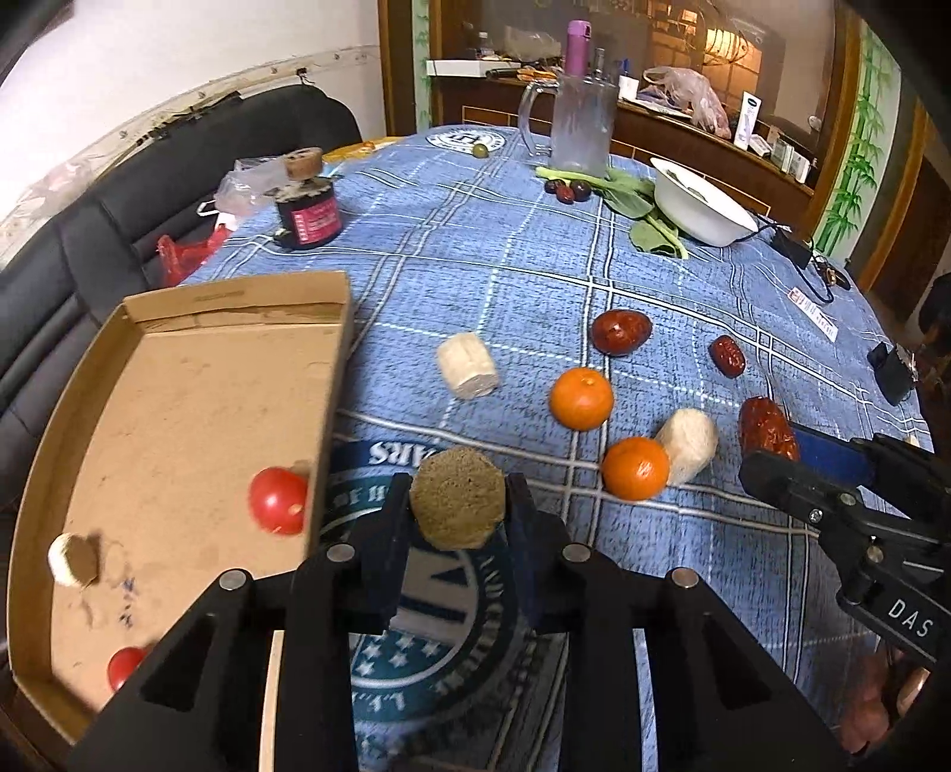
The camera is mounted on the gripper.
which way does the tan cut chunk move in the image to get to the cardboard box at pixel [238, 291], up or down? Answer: up
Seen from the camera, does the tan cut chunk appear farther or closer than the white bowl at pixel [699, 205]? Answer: closer
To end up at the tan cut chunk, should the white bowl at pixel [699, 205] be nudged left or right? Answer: left
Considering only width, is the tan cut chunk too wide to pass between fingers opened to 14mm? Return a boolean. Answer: True
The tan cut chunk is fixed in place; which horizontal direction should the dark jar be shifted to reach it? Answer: right
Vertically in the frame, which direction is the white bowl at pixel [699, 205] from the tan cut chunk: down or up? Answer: up
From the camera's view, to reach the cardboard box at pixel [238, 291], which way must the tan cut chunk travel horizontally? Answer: left
